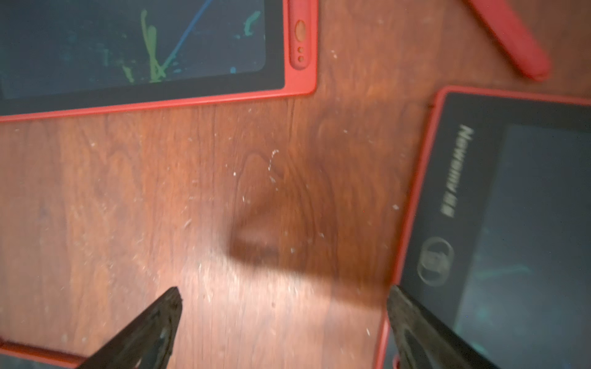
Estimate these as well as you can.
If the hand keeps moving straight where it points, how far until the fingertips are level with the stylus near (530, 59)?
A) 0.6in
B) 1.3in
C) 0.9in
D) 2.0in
B
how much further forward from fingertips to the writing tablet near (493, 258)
0.3in.
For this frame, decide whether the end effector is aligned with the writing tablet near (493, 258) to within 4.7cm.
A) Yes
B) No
B
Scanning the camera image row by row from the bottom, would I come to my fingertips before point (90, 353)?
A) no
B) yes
A
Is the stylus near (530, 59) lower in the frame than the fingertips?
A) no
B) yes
A
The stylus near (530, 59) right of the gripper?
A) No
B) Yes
B
